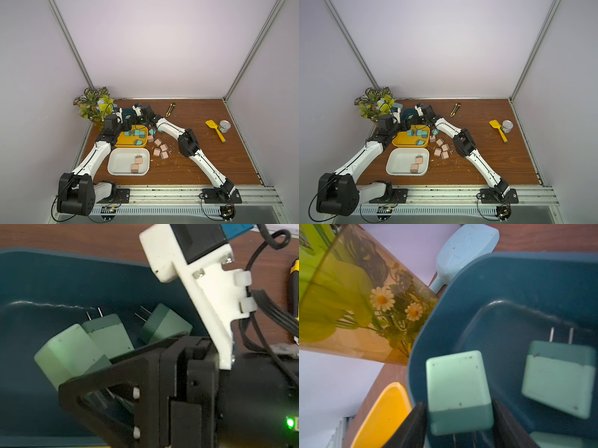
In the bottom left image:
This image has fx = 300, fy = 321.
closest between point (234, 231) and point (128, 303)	point (234, 231)
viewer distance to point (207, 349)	16 cm
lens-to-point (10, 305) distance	30 cm
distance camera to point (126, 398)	16 cm
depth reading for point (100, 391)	17 cm
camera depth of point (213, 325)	16 cm
